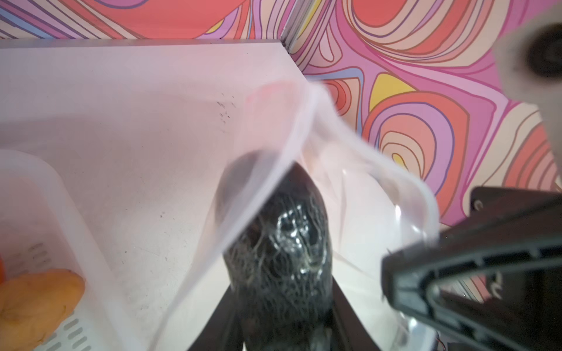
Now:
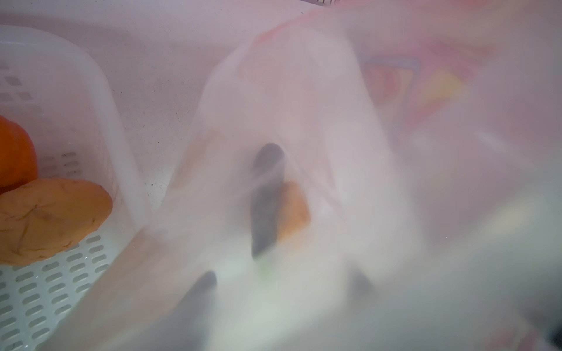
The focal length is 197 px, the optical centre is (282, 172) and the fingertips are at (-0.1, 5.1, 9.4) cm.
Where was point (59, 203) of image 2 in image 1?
[27, 301]
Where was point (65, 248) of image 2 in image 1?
[40, 342]
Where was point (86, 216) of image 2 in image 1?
[57, 305]
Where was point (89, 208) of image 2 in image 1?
[58, 296]
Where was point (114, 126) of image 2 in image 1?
[69, 215]
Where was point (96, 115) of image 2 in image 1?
[50, 209]
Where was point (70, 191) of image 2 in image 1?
[37, 286]
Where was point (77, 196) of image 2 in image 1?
[45, 288]
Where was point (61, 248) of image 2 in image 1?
[36, 343]
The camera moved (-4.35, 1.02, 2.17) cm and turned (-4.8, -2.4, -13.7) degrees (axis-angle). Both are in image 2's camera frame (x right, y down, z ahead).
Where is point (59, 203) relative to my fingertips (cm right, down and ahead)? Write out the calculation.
Match in image 1: (27, 301)
Lens distortion: small
Corrected for the turn = (27, 301) rotated by (4.8, 2.4, 13.7) degrees = (37, 217)
Disparity in x = 37 − 59 = -22 px
Pixels from centre = 37 − 282 = -245 px
Depth = (focal length × move right − pixels from centre × move ahead) / disparity = (197 × (-4.35) − (-245) × 2.17) / (-22) = (-856.95 − (-531.65)) / (-22) = -325.3 / (-22) = 14.8 cm
Right of the camera ≈ -16.9 cm
Down from the camera ≈ 2.2 cm
Offset = (right, down, depth) − fingertips = (-16.9, 2.2, 14.8) − (-0.1, 5.1, 9.4) = (-16.8, -2.9, 5.4) cm
Between the fingers? no
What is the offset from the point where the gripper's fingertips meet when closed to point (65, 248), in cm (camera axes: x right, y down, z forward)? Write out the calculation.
Match in image 1: (40, 342)
Lens distortion: small
Corrected for the turn = (40, 342) rotated by (4.8, 2.4, 13.7) degrees = (44, 254)
Disparity in x = 44 − 65 = -21 px
Pixels from centre = 44 − 282 = -238 px
Depth = (focal length × move right − pixels from centre × move ahead) / disparity = (197 × (-4.35) − (-238) × 2.17) / (-21) = (-856.95 − (-516.46)) / (-21) = -340.49 / (-21) = 16.2 cm
Right of the camera ≈ -18.0 cm
Down from the camera ≈ 5.9 cm
Offset = (right, down, depth) − fingertips = (-18.0, 5.9, 16.2) − (-0.1, 5.1, 9.4) = (-17.9, 0.8, 6.8) cm
Between the fingers? no
